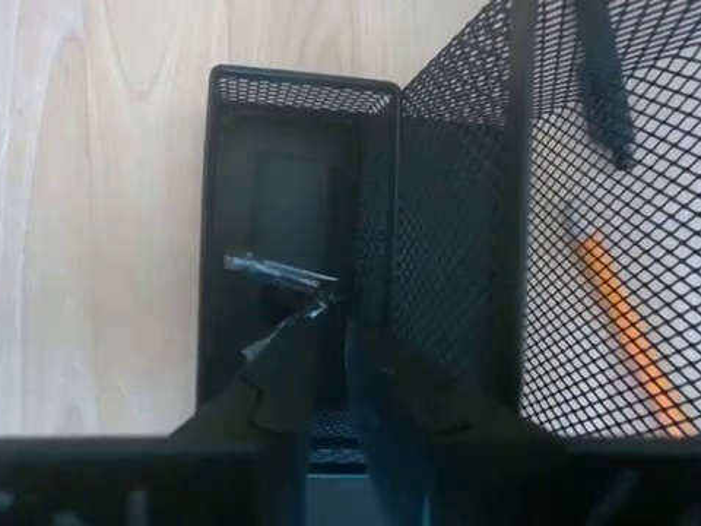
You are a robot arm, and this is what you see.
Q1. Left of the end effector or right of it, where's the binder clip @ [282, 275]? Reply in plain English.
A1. Measured against the claw, the binder clip @ [282, 275] lies left.

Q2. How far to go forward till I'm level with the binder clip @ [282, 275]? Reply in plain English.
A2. Measured along the approach axis, the fingertips are short of the binder clip @ [282, 275] by 5.7 cm.

